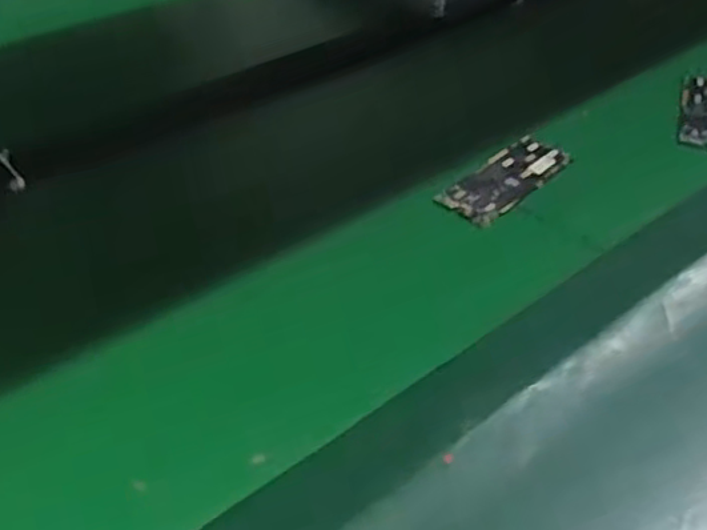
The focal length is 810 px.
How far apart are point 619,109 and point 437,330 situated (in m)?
0.339

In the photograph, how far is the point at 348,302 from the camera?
1.667 ft

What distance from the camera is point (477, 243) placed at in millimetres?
532

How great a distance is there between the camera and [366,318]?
0.503m

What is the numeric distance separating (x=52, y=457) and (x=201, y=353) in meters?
0.109

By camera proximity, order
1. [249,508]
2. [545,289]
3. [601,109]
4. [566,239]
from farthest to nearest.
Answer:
[601,109], [566,239], [545,289], [249,508]

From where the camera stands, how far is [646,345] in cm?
48.3

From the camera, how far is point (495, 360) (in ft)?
1.468

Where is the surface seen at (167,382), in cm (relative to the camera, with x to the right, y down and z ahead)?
(-11.9, 7.5, 50.5)

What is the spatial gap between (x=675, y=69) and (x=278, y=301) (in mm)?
464

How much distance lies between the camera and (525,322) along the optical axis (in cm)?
47.5

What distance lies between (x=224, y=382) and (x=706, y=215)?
35.4 cm

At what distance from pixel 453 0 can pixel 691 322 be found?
438 mm

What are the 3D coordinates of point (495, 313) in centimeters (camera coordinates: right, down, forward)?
(8.2, 2.8, 47.6)

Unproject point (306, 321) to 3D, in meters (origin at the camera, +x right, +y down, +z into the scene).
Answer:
(-0.030, 0.036, 0.509)

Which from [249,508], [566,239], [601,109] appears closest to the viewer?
[249,508]

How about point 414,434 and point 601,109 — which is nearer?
point 414,434

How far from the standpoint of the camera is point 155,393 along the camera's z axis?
1.642 ft

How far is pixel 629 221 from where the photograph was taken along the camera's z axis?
0.571 metres

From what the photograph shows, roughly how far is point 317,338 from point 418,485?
14.4cm

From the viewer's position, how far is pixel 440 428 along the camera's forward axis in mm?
409

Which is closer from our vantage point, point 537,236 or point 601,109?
point 537,236

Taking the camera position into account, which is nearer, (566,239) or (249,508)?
(249,508)
